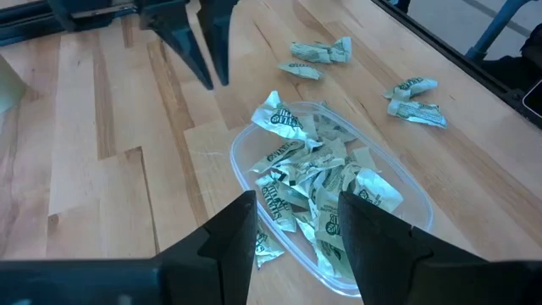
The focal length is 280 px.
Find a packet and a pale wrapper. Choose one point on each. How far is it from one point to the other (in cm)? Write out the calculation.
Packet: at (273, 117), depth ≈ 21.7 cm
Pale wrapper: at (418, 113), depth ≈ 26.7 cm
Difference in the image plane ≈ 14.3 cm
Depth difference = 26.7 − 21.7 = 5.0 cm
Total distance = √(difference in the image plane² + depth difference²) = √(14.3² + 5.0²) = 15.1 cm
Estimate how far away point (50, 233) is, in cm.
22.9
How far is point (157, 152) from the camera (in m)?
0.27
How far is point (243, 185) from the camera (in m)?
0.24
